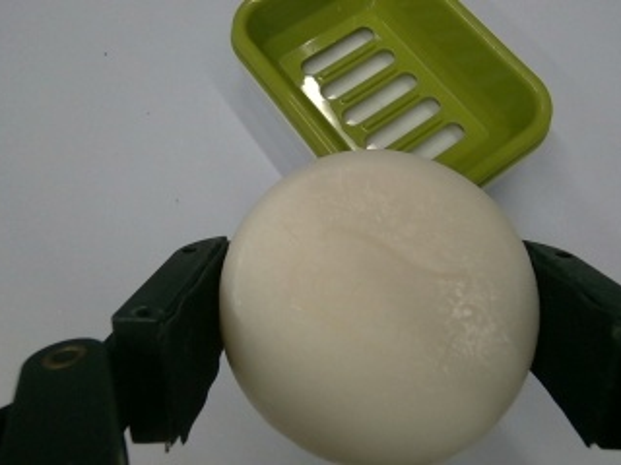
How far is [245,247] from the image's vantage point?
7.9 cm

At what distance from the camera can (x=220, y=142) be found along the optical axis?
0.210 metres

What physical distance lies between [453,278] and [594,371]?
2.7 cm

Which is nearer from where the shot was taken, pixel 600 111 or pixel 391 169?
pixel 391 169

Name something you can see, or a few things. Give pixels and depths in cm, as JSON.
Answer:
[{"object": "dish", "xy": [392, 80], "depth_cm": 20.5}, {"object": "round cream soap bar", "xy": [379, 303], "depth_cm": 7.2}]

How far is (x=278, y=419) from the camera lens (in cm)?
7.5

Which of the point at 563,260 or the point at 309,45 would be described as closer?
the point at 563,260

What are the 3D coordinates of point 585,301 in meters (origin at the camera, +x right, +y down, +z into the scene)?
(0.047, 0.012, 0.069)

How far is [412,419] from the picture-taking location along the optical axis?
0.224 feet

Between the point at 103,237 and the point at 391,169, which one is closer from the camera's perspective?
the point at 391,169

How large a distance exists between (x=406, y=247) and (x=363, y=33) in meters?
0.173

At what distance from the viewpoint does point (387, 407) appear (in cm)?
6.9

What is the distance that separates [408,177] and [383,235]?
0.043ft

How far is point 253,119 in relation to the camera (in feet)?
0.695

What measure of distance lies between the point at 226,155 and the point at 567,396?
6.80 inches

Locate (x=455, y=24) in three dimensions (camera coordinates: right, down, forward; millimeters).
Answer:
(64, -92, 183)

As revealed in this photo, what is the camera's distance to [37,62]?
0.768 feet

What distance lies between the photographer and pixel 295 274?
2.95 inches
